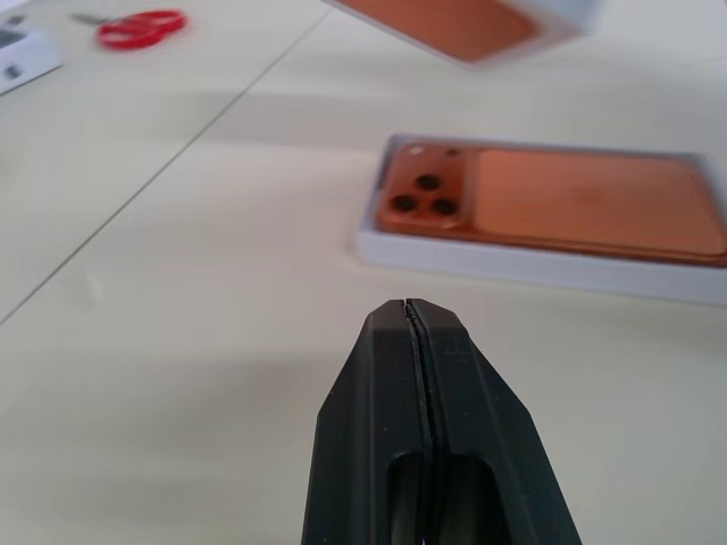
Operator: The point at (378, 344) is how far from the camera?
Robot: About 74 millimetres
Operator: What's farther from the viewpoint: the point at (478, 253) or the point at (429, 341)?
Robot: The point at (478, 253)
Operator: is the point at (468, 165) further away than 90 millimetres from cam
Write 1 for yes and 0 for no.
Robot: 1
